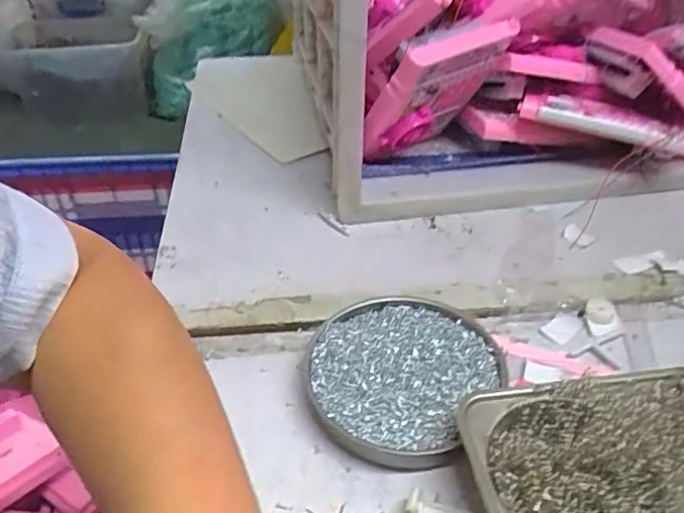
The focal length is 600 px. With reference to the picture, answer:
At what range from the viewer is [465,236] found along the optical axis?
56.3cm

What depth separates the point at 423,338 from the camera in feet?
1.432

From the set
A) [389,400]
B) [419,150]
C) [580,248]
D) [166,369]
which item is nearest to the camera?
[166,369]

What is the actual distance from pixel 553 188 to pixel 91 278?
45.5 cm

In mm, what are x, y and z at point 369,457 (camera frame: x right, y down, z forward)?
(17, 128, 380)

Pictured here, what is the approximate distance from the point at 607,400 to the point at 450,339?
0.372 feet

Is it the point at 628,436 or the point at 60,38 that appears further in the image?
the point at 60,38

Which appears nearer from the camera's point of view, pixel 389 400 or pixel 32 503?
pixel 389 400

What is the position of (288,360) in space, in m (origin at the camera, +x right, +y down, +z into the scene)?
(-0.040, 0.078, 0.450)

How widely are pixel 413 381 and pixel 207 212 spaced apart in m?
0.299

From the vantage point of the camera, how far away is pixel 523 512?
1.050 feet

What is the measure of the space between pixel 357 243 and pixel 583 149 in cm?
26.4

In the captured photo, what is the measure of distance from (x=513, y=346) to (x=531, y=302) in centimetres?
5.3

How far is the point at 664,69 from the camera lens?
22.08 inches

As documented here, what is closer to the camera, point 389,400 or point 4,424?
point 389,400

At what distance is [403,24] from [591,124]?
214 millimetres

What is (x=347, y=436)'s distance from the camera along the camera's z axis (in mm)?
381

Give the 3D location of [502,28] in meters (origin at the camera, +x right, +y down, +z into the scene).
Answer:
(0.143, -0.204, 0.536)

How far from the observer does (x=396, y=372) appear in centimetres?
41.8

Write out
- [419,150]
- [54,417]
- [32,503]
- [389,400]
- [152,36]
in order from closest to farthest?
[54,417]
[389,400]
[419,150]
[32,503]
[152,36]

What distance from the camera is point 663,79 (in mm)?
574

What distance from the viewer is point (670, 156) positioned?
1.933 feet

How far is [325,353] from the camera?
16.53 inches
